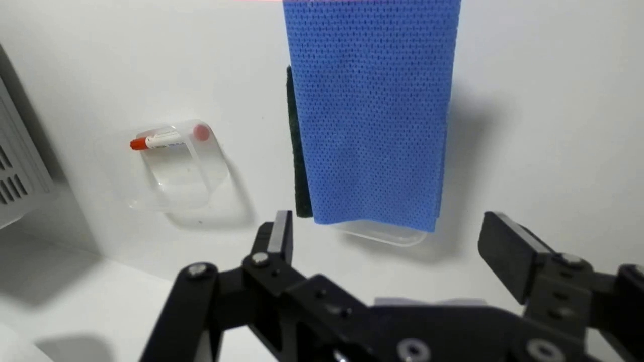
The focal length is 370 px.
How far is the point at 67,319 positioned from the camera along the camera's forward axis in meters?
0.624

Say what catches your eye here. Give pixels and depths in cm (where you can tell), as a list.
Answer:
- red-capped marker (161, 140): 46.6 cm
- blue paper towel (372, 115)

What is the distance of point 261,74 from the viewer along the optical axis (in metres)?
0.388

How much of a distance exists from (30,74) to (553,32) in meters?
0.655

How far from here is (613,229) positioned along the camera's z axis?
0.323 m

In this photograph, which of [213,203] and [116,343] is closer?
[213,203]

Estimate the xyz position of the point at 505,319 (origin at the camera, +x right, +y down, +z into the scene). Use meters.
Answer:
(0.047, 0.035, 0.095)

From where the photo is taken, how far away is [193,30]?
0.394 meters

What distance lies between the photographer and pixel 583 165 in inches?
12.13

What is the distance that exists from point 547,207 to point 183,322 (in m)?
0.347

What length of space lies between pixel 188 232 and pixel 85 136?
0.212 meters

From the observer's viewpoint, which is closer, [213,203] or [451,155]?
[451,155]

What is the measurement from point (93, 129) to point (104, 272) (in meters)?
0.309

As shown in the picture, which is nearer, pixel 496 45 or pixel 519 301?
pixel 519 301

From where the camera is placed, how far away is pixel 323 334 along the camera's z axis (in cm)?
8.5

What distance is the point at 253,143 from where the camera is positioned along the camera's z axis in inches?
17.24

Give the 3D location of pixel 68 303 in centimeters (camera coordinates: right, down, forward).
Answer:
(-44.9, 21.5, 65.1)

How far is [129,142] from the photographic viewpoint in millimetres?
521
